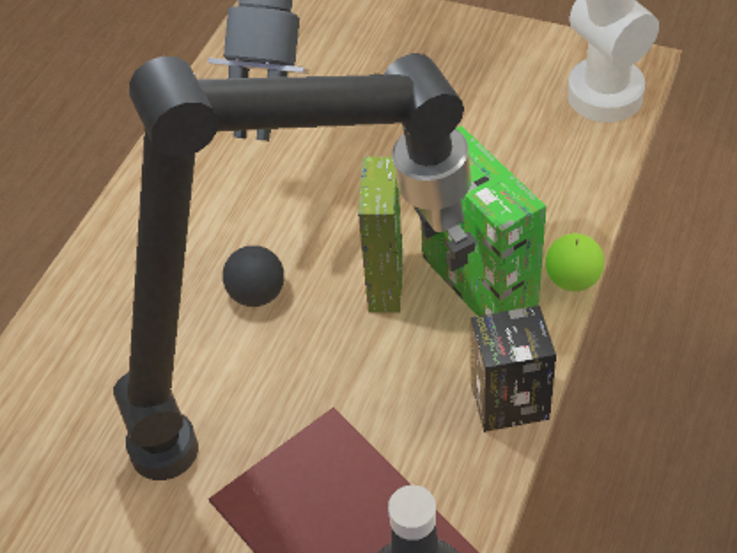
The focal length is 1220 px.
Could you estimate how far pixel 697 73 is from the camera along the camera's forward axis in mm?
2644

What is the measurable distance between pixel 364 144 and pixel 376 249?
12.26 inches

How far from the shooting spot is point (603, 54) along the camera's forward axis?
61.67 inches

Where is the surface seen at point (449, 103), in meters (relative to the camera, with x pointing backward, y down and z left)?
(-1.105, -0.156, -0.073)

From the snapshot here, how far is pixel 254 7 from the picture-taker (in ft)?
4.312

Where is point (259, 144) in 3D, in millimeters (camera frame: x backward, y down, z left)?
(-1663, -179, 147)

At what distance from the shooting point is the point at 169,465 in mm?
1320

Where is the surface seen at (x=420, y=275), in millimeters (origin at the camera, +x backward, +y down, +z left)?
(-1503, -1, -65)

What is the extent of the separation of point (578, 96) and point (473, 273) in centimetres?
37.2

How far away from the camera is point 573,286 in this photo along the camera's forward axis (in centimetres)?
143.9

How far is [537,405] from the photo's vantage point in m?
1.332

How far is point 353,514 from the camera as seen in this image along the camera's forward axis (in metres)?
1.104

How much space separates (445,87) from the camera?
3.617 feet

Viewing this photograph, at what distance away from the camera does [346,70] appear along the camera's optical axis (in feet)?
5.731
